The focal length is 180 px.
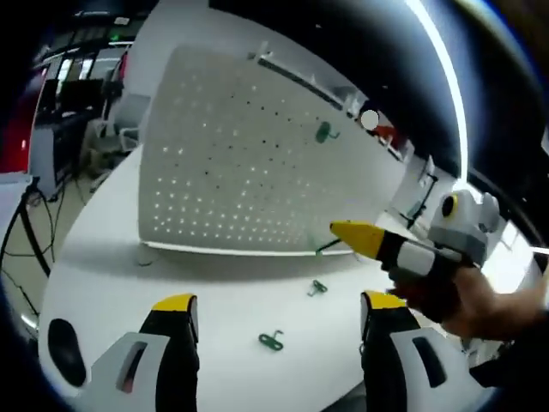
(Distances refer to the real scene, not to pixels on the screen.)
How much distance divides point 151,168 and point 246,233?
9.21 inches

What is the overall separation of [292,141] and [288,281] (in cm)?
30.2

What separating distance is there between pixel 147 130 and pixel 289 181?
0.274m

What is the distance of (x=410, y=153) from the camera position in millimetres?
3737

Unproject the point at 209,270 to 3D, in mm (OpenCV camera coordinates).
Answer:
(-135, 121, 336)

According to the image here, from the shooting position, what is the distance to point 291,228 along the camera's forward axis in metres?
0.435

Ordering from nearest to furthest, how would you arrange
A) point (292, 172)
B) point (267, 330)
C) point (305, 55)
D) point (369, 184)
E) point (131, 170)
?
1. point (267, 330)
2. point (292, 172)
3. point (369, 184)
4. point (131, 170)
5. point (305, 55)

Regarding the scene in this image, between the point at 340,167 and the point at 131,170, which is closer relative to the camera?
the point at 340,167

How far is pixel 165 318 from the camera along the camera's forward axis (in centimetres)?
6.5

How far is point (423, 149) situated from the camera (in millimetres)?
3550

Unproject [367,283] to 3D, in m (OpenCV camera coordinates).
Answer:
(0.294, 0.238, 0.506)

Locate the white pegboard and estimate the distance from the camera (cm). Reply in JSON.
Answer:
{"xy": [232, 171], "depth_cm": 29.7}

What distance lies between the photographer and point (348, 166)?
1.298 ft

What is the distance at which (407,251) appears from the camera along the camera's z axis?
115 millimetres

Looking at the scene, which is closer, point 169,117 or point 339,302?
point 169,117

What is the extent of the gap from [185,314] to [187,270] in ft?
0.890

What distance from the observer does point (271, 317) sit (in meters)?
0.298

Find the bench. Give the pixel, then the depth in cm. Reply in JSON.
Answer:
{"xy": [240, 292], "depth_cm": 32.3}

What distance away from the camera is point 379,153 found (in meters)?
0.414
